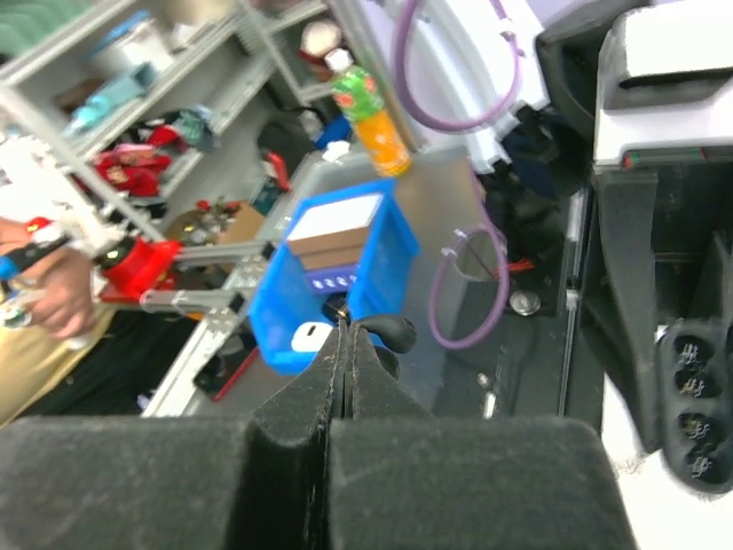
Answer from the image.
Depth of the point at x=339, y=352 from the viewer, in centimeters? Somewhere near 11.7 cm.
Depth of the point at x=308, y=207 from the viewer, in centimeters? Somewhere near 64.6 cm.
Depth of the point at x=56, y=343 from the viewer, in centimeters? Somewhere near 85.9 cm.
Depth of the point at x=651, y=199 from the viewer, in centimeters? Somewhere near 18.6 cm.
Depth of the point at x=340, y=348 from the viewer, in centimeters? Somewhere near 11.9 cm.
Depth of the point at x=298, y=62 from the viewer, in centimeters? Somewhere near 269.8 cm.
